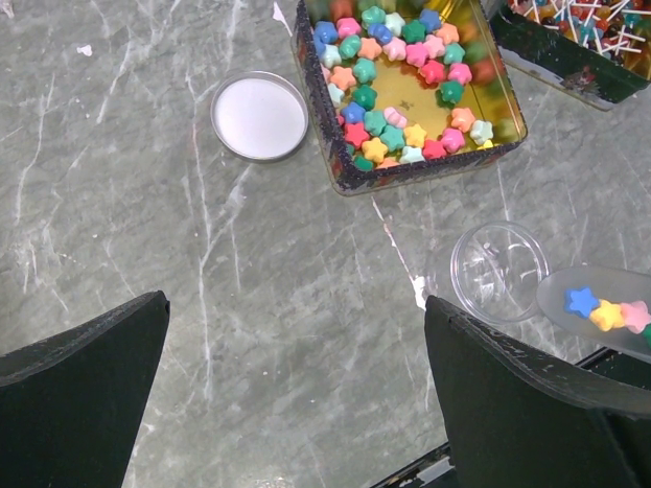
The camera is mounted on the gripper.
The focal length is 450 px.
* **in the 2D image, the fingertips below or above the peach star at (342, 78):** below
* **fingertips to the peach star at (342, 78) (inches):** 12
